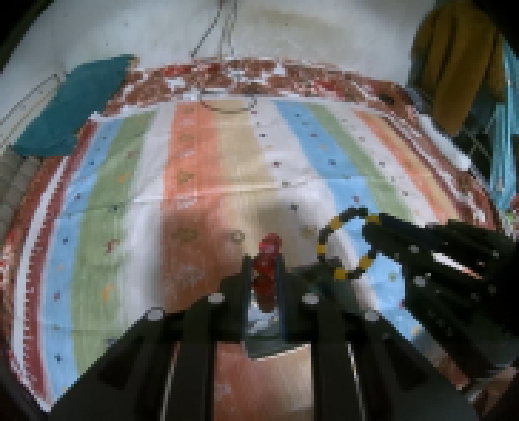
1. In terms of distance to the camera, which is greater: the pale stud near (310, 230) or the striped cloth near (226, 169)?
the striped cloth
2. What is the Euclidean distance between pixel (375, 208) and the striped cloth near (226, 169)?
32cm
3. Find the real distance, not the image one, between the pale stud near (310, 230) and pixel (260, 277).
23cm
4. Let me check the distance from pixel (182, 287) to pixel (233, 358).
12cm
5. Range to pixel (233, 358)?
20cm
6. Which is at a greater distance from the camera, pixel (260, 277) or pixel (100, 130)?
pixel (100, 130)
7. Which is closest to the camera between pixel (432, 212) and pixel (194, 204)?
pixel (194, 204)
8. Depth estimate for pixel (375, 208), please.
38cm
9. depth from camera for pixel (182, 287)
24cm
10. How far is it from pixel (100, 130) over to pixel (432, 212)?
103cm
